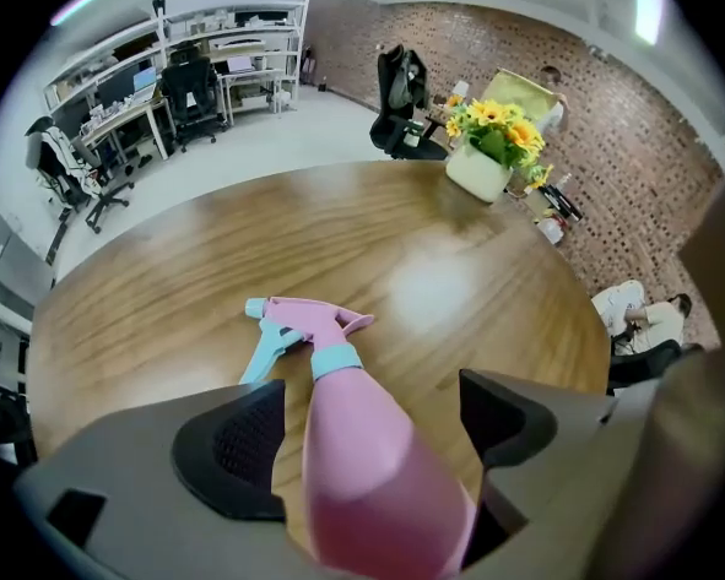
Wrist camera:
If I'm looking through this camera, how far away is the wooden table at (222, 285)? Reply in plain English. I'd say 0.144 m.
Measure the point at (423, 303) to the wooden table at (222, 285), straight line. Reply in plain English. It comes to 0.187 m.
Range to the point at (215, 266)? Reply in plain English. About 0.151 m from the camera.
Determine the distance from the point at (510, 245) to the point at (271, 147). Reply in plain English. Roughly 2.313 m in a straight line.
